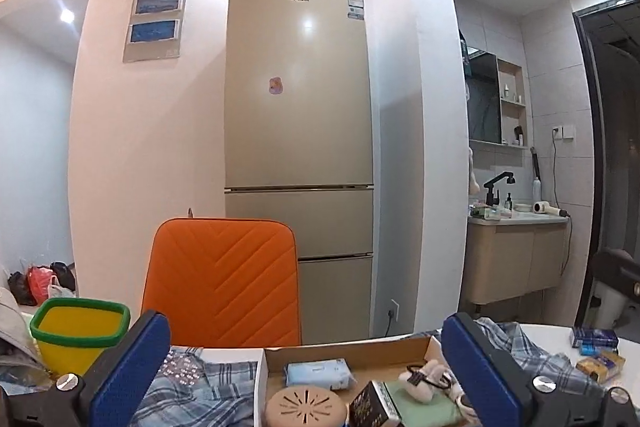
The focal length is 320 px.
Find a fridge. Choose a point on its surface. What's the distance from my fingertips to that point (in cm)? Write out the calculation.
Where the fingertips would meet: pixel (302, 304), depth ≈ 13.1 cm
Fridge: pixel (300, 163), depth ≈ 107.5 cm
Ahead = object depth − fingertip depth = 107.5 − 13.1 = 94.4 cm
Right of the fingertips ≈ -1.0 cm
Down from the fingertips ≈ -22.2 cm
Distance = √(ahead² + right² + down²) = √(94.4² + (-1.0)² + (-22.2)²) = 97.0 cm
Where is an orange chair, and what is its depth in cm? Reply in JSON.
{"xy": [226, 284], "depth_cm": 67.0}
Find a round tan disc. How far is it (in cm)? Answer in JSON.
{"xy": [308, 411], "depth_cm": 28.0}
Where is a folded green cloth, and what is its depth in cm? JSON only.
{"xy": [426, 411], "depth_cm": 27.2}
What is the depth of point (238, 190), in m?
1.054
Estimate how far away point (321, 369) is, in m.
0.368
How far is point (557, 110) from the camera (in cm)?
154.9
